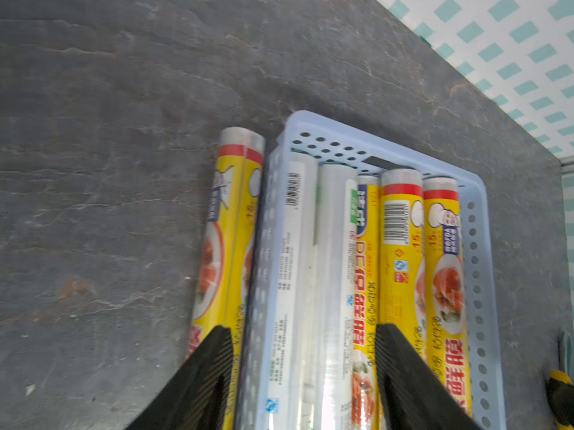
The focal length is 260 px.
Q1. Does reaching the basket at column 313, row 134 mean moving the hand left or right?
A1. right

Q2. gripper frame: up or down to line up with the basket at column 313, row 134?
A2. up

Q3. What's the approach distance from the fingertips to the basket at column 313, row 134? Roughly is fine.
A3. 0.15 m

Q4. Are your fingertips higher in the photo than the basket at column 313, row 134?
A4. no

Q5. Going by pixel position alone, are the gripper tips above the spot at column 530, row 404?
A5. yes

